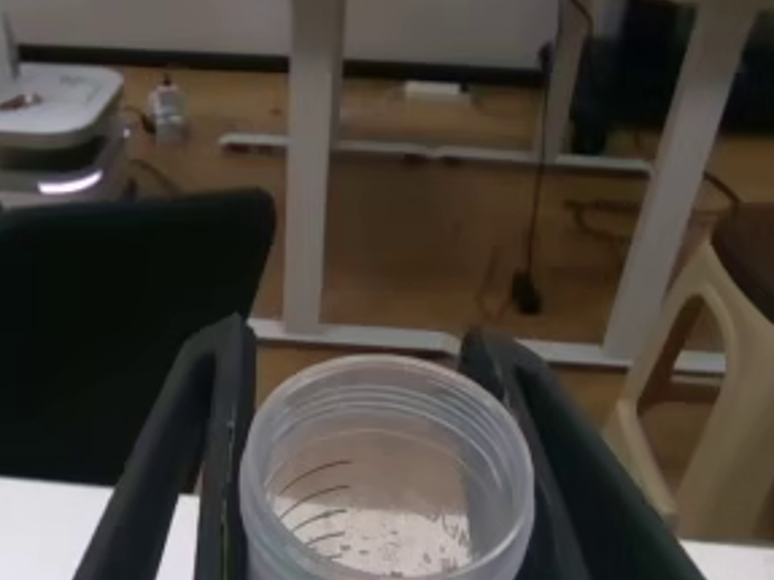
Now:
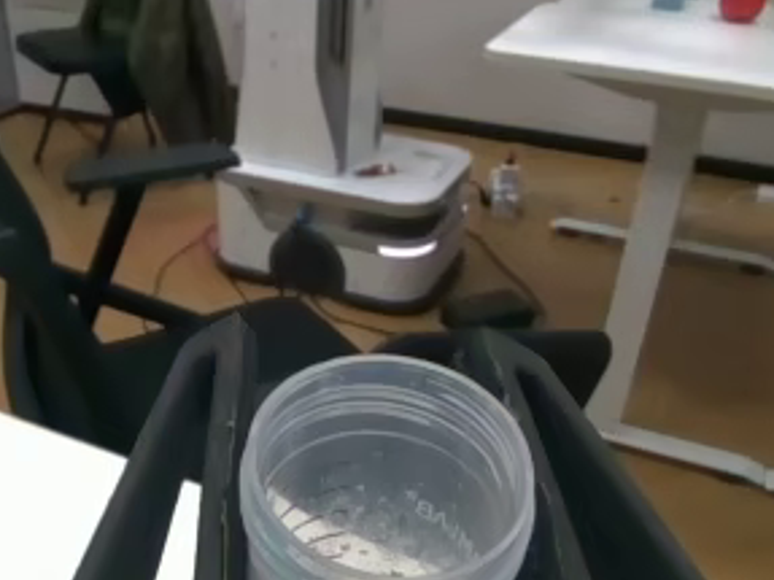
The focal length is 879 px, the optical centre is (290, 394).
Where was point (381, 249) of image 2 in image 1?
[42, 187]
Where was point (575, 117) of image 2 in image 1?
[224, 34]
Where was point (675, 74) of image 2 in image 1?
out of view
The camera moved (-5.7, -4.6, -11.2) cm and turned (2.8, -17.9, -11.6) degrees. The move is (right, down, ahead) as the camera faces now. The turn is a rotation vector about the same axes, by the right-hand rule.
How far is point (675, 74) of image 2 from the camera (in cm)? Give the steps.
Same point in image 1: out of view, so can't triangulate
Estimated depth ≈ 121.8 cm
